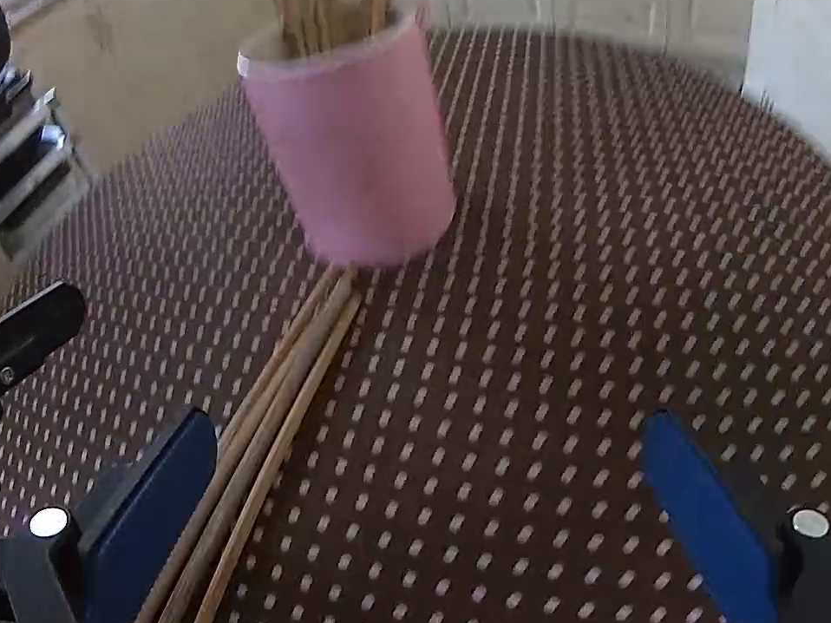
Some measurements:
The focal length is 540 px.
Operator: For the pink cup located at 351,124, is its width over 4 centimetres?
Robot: Yes.
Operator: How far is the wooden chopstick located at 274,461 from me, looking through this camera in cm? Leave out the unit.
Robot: 19.0
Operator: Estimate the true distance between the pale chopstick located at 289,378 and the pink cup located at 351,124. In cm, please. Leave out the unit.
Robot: 10.6
